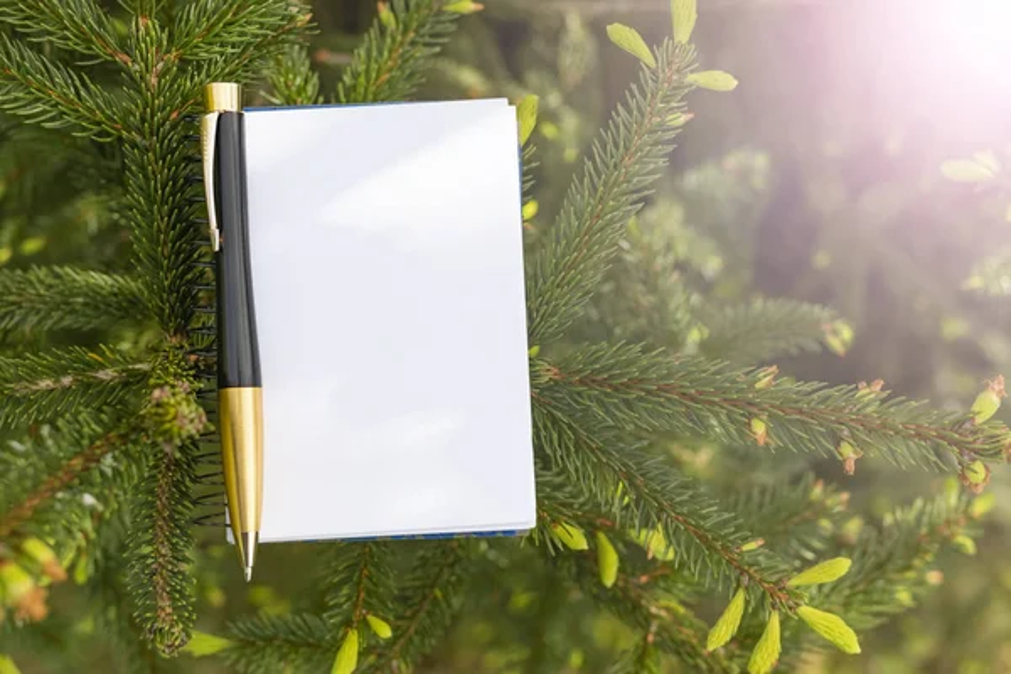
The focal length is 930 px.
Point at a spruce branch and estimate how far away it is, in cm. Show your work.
Position in the image: (740, 401)
Endpoints: (534, 374), (1006, 445)
Apparent span = √((1006 - 534)² + (445 - 374)²) = 477 px
Real span ≈ 14.0 cm
Depth = focal length × real span / apparent span = 930 × 14.0 / 477 = 27.3 cm
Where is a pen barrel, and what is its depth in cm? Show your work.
Position in the image: (235, 262)
Endpoints: (228, 113), (238, 386)
Apparent span = √((238 - 228)² + (386 - 113)²) = 273 px
Real span ≈ 7.5 cm
Depth = focal length × real span / apparent span = 930 × 7.5 / 273 = 25.5 cm
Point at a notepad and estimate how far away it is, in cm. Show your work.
Position in the image: (391, 319)
Endpoints: (378, 106), (401, 534)
Apparent span = √((401 - 378)² + (534 - 106)²) = 429 px
Real span ≈ 12.3 cm
Depth = focal length × real span / apparent span = 930 × 12.3 / 429 = 26.7 cm
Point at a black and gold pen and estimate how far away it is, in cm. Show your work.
Position in the image: (235, 315)
Endpoints: (221, 83), (248, 578)
Apparent span = √((248 - 221)² + (578 - 83)²) = 496 px
Real span ≈ 13.5 cm
Depth = focal length × real span / apparent span = 930 × 13.5 / 496 = 25.3 cm
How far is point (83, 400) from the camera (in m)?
0.26
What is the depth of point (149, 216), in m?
0.26
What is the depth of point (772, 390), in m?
0.27
